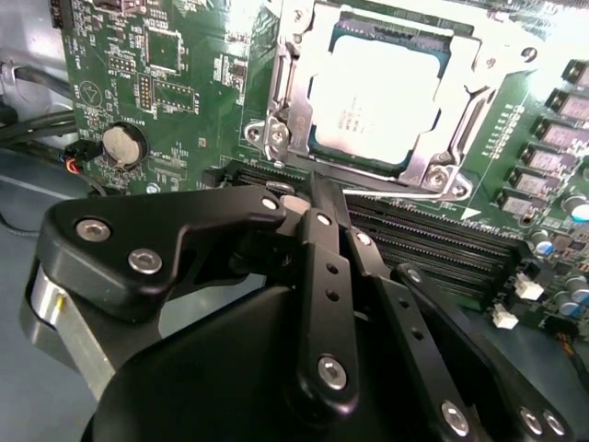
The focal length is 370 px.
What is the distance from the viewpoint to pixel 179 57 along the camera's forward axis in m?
0.159

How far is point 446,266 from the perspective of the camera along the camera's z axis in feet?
0.589

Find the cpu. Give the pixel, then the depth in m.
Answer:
(382, 92), 0.139 m

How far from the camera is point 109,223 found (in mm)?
77

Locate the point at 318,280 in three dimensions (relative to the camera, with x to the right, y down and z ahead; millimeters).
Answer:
(6, 15, 86)

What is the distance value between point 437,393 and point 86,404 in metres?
0.118

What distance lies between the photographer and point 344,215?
0.436 ft

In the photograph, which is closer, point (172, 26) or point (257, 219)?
point (257, 219)

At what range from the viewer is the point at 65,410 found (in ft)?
0.400

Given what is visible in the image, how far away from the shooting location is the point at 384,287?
0.097 meters

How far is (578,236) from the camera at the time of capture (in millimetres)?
158

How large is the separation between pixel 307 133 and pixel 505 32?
7.9 centimetres

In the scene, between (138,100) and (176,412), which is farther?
(138,100)

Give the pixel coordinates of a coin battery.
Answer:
(122,144)

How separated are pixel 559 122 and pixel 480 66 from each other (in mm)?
37

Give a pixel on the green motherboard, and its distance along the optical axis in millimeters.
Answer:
(176,64), 161 millimeters

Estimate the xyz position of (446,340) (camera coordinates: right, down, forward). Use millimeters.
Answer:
(43, 34, 101)

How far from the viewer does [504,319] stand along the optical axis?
168 millimetres

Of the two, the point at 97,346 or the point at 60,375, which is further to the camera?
the point at 60,375

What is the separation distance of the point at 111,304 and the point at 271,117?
0.110 m
